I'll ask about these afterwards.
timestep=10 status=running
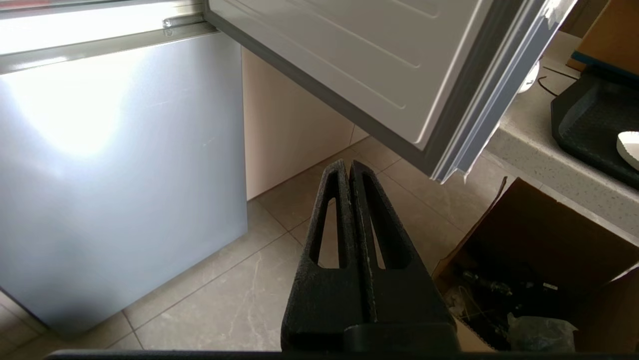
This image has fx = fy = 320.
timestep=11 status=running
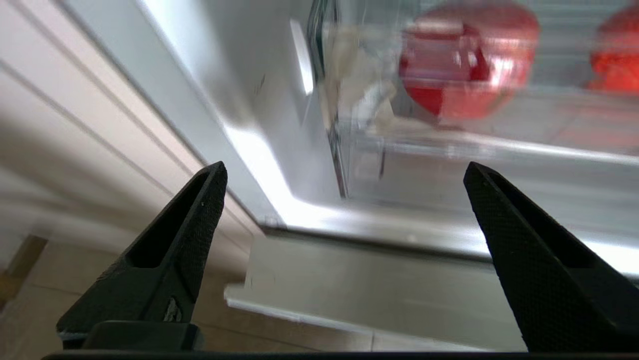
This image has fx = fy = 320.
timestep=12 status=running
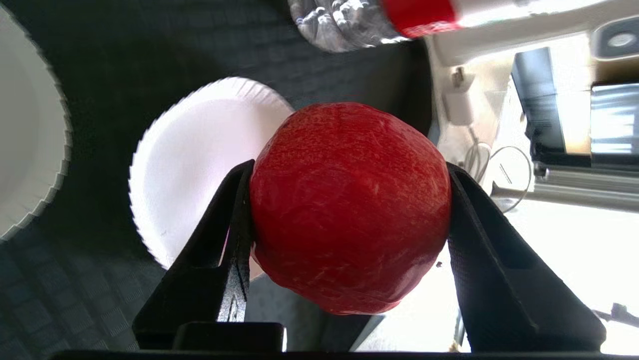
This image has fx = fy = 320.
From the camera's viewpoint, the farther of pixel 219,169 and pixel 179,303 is pixel 219,169.
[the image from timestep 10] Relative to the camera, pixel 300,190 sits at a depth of 1289 millimetres.
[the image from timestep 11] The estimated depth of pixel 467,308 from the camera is 242 millimetres.
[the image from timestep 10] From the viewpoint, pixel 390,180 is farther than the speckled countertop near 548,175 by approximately 1037 millimetres.
